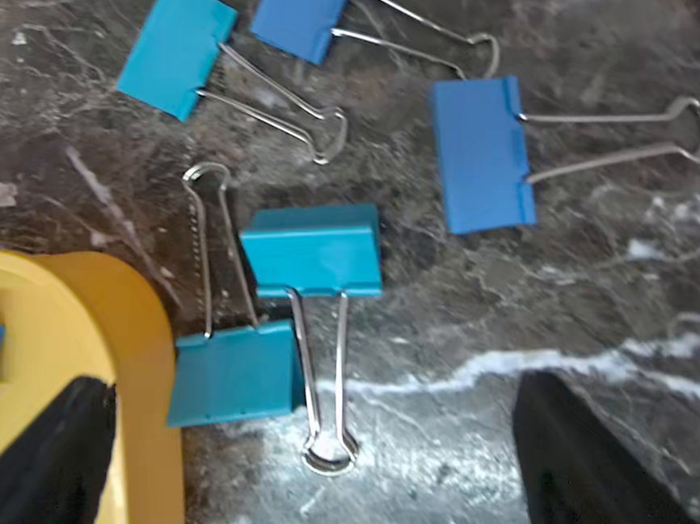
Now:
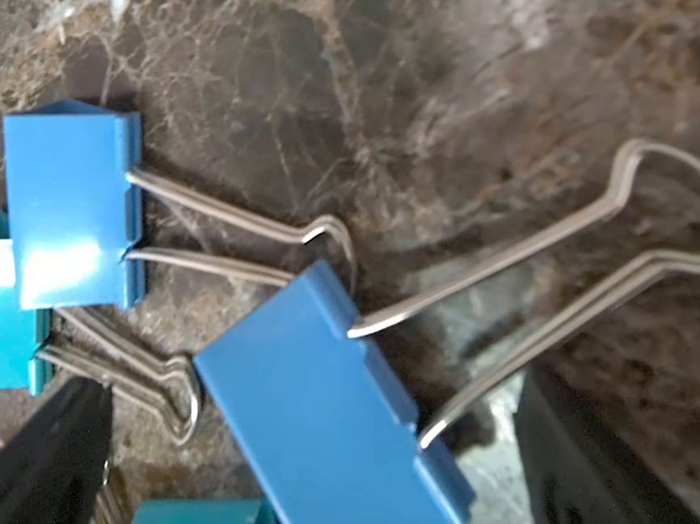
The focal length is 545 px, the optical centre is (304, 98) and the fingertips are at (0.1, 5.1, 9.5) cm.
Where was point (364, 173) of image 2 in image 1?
[514, 16]
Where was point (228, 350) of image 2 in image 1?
[444, 93]
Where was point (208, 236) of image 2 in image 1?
[389, 32]
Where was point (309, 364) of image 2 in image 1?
[485, 120]
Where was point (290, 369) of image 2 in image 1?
[474, 117]
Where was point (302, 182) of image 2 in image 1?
[472, 13]
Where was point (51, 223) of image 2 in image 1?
out of view
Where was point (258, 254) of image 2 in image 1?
[424, 49]
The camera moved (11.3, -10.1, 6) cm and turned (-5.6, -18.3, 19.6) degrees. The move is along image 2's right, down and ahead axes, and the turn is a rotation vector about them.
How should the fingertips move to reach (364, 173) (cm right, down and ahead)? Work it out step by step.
In image 1: (514, 16)
Lens distortion: small
Without the rotation = (514, 16) rotated by (5.6, 18.3, -19.6) degrees = (694, -176)
Shift in y = -176 - 173 = -349 px
Pixels from centre = -176 - 98 = -274 px
Depth = (focal length * move down - pixels from centre * move ahead) / shift = (545 * (-10.1) - (-274) * 6) / (-349) = (-5504.5 - (-1644)) / (-349) = -3860.5 / (-349) = 11.1 cm
Right of the camera = (x - centre x) * depth / focal length = (364 - 304) * 11.1 / 545 = 1.2 cm
Down from the camera = (y - centre y) * depth / focal length = (173 - 98) * 11.1 / 545 = 1.5 cm
Offset = (right, down, depth) - fingertips = (1.2, 1.5, 11.1) - (0.1, 5.1, 9.5) = (1.1, -3.6, 1.6) cm
Between the fingers? no
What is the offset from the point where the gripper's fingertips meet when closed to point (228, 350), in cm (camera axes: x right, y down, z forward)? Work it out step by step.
In image 1: (444, 93)
Lens distortion: small
Without the rotation = (444, 93) rotated by (5.6, 18.3, -19.6) degrees = (631, -52)
Shift in x = 631 - 228 = 403 px
Pixels from centre = 631 - 304 = 327 px
Depth = (focal length * move right - pixels from centre * move ahead) / shift = (545 * 11.3 - 327 * 6) / 403 = (6158.5 - 1962) / 403 = 4196.5 / 403 = 10.4 cm
Right of the camera ~ -1.4 cm
Down from the camera ~ 4.5 cm
Offset = (right, down, depth) - fingertips = (-1.4, 4.5, 10.4) - (0.1, 5.1, 9.5) = (-1.5, -0.6, 0.9) cm
Between the fingers? maybe
